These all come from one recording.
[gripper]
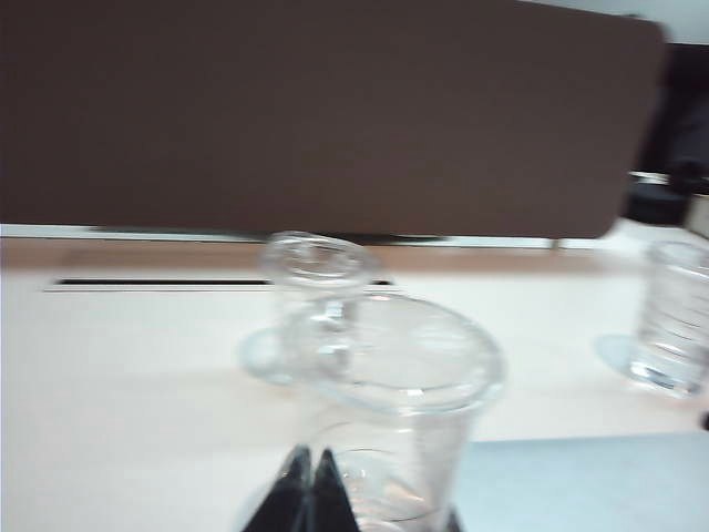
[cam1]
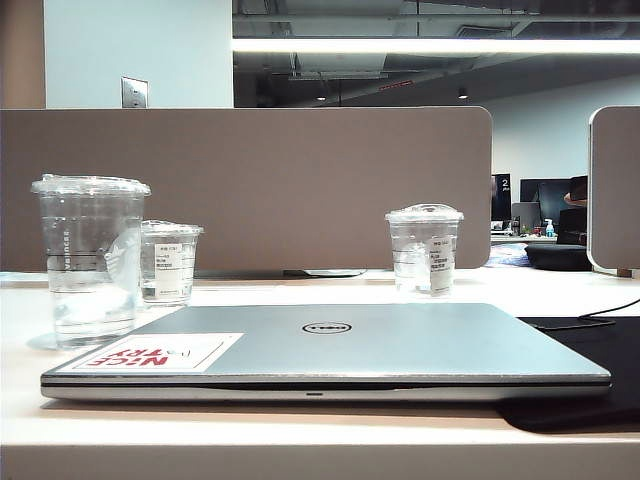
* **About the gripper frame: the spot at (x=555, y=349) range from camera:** 530 mm
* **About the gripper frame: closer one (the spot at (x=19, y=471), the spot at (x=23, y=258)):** The spot at (x=19, y=471)
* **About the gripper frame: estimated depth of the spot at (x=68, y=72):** 578 mm
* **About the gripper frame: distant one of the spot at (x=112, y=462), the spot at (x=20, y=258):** The spot at (x=20, y=258)
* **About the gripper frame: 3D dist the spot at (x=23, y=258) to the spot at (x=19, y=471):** 379 mm
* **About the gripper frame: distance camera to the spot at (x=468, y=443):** 348 mm
